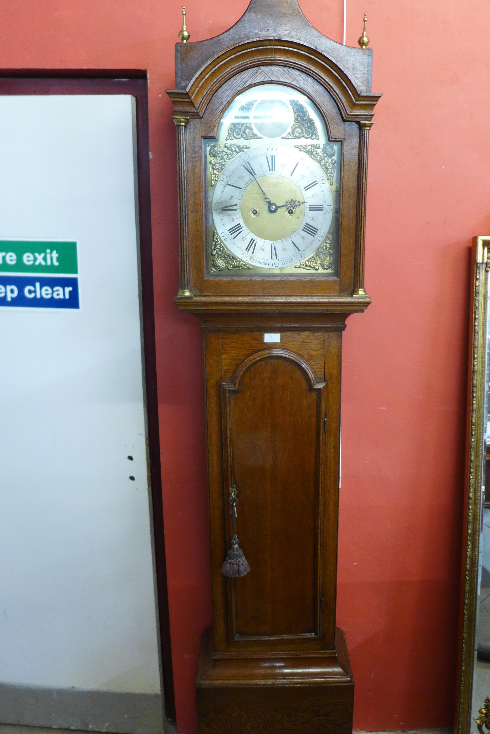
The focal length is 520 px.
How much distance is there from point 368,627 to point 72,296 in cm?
150

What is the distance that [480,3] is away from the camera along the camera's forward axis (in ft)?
4.91

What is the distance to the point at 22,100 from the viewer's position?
5.33 ft

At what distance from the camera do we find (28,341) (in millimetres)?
1750

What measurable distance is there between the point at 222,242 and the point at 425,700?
1.72m

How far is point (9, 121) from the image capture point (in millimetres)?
1642

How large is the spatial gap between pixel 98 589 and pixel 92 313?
0.97 m

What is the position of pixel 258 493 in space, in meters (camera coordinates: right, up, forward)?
(0.04, -0.37, 1.49)

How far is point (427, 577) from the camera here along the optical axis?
174cm

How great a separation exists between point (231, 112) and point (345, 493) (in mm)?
1193

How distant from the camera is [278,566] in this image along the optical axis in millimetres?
1517

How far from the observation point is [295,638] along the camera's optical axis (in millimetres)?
1550

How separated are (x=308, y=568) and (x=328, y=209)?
102 centimetres

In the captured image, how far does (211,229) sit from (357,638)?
4.76 feet

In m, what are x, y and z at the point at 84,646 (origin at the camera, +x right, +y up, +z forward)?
(-0.58, -1.01, 1.88)

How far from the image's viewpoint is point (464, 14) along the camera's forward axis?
4.92ft

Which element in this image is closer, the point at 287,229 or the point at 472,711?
the point at 287,229

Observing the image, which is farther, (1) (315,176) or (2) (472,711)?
(2) (472,711)

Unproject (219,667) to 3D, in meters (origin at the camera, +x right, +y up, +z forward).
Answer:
(-0.08, -0.91, 1.56)

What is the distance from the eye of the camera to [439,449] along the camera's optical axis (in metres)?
1.68
